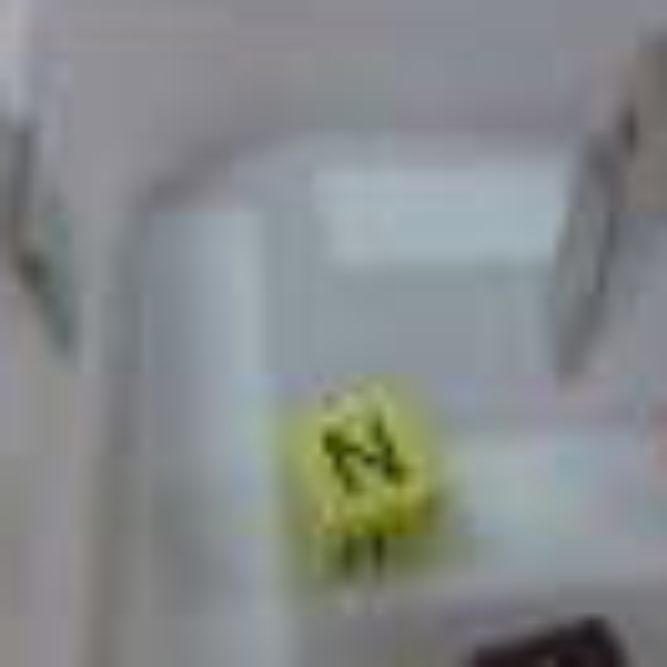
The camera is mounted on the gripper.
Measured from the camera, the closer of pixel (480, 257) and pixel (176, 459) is pixel (176, 459).
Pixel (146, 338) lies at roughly 0.35 metres from the camera.
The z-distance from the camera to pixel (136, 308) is 0.36 metres.
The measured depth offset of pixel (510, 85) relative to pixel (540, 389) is 0.07 metres.
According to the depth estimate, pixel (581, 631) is 0.26 metres from the camera.
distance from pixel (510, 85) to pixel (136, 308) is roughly 0.17 metres
